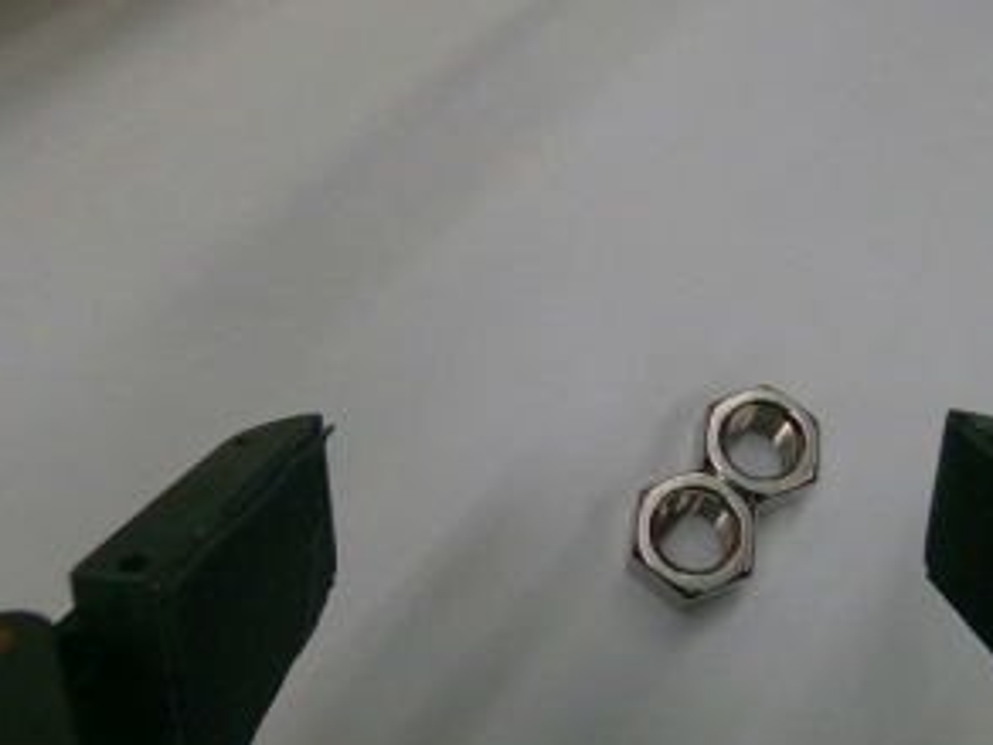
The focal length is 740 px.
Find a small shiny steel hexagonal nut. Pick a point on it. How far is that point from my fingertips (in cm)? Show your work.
Where the fingertips would meet: pixel (618, 457), depth ≈ 11.4 cm
Small shiny steel hexagonal nut: pixel (692, 494), depth ≈ 13.4 cm
Forward = object depth − fingertip depth = 13.4 − 11.4 = 2.0 cm
Right of the fingertips ≈ 1.5 cm
Down from the fingertips ≈ 0.8 cm
Straight-line distance = √(forward² + right² + down²) = √(2.0² + 1.5² + 0.8²) = 2.6 cm
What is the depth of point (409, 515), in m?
0.140
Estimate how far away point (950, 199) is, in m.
0.169
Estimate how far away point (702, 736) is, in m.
0.124
